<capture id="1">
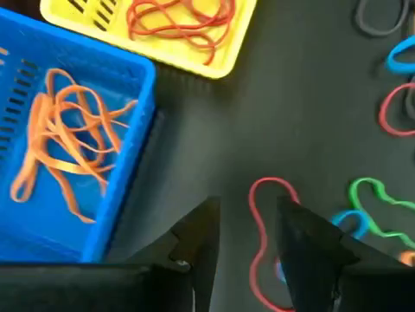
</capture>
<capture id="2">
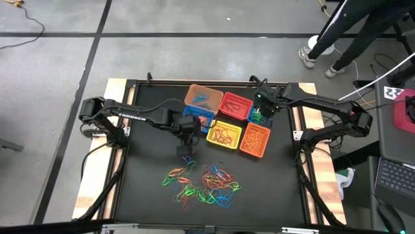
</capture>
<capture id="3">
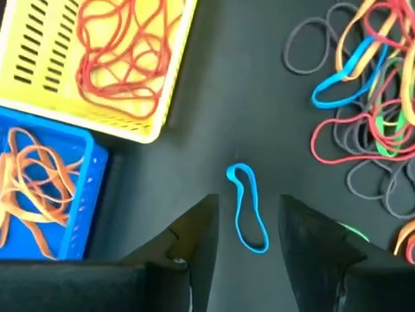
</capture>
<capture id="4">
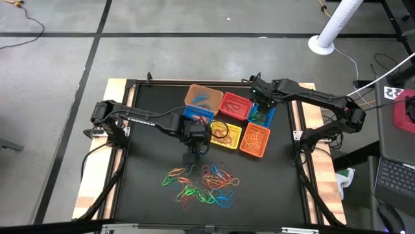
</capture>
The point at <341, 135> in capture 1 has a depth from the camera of 201 millimeters.
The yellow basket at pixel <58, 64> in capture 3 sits 228 millimeters from the camera.
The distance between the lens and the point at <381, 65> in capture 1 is 200 millimeters.
